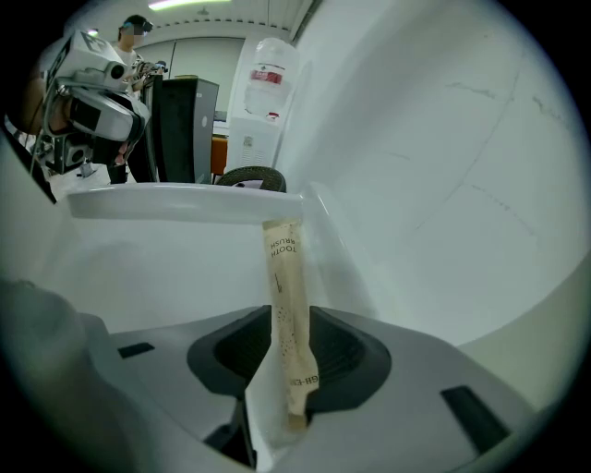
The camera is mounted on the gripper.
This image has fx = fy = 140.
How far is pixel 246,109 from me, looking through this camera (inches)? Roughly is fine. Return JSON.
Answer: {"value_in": 25}
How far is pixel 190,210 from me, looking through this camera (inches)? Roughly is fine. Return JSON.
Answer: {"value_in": 6}
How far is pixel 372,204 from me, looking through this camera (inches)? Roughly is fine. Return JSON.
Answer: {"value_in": 5}
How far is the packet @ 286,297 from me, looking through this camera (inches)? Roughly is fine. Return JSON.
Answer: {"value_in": 5}
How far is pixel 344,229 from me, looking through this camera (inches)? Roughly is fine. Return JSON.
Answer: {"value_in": 7}
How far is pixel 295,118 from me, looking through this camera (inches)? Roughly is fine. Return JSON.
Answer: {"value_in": 20}
